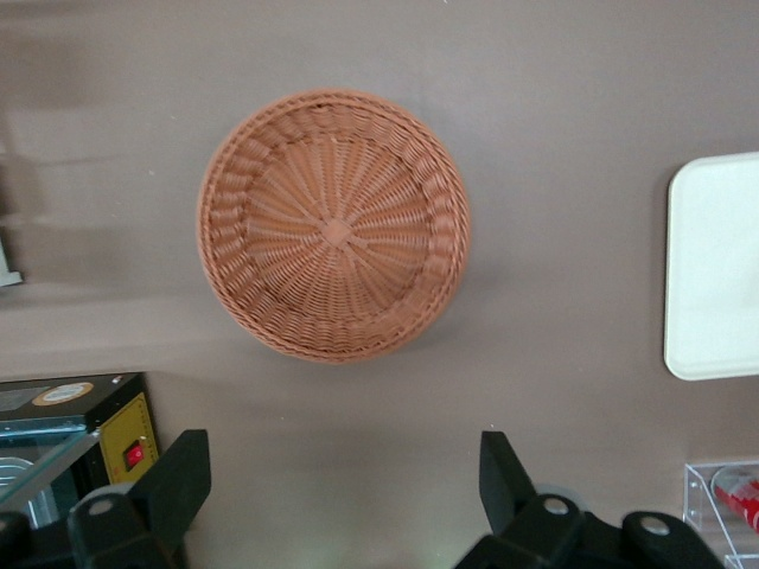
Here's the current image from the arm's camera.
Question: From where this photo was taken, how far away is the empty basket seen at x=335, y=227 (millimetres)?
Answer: 534 millimetres

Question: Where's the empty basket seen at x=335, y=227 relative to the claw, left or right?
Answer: left

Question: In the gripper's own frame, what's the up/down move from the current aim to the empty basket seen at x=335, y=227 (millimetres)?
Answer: 63 millimetres up

